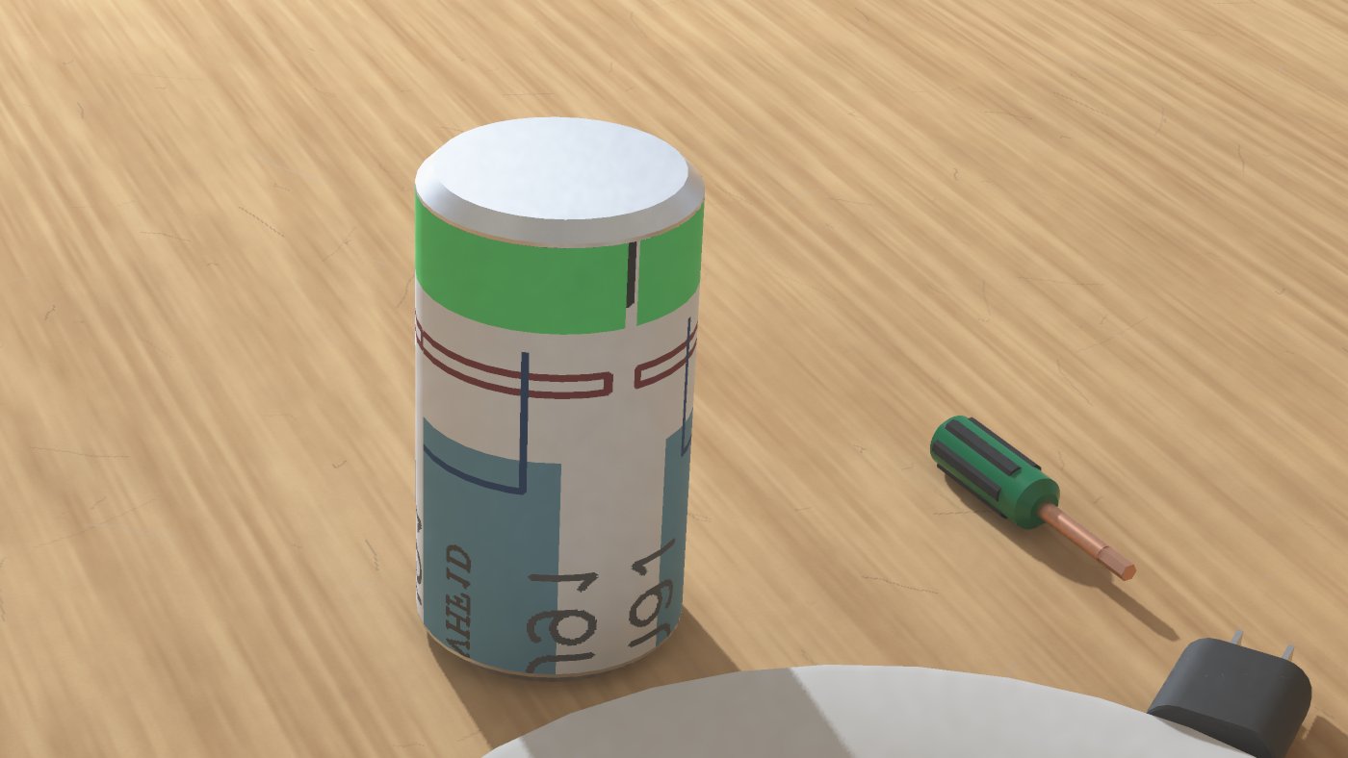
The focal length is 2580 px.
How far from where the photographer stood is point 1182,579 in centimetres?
67.3

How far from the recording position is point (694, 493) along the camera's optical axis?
0.70 metres

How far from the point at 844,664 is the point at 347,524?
13.9 centimetres

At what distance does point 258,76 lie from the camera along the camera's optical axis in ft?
3.12

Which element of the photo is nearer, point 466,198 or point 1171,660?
point 466,198

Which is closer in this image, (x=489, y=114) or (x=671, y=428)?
(x=671, y=428)

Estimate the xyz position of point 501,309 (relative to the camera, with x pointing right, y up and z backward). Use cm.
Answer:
(-3.8, 1.5, -57.0)

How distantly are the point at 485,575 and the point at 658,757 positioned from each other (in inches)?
2.48

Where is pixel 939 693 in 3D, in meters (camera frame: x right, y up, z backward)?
(0.061, -0.073, -0.597)

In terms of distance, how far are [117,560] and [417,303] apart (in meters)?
0.12

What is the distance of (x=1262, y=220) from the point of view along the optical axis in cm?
87.7

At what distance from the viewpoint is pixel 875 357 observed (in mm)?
775

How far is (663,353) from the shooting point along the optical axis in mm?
585

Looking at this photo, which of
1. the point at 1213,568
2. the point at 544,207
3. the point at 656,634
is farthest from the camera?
the point at 1213,568

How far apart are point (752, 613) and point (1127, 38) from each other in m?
0.45

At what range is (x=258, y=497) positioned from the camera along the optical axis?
0.69 meters

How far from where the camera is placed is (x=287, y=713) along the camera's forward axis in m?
0.60
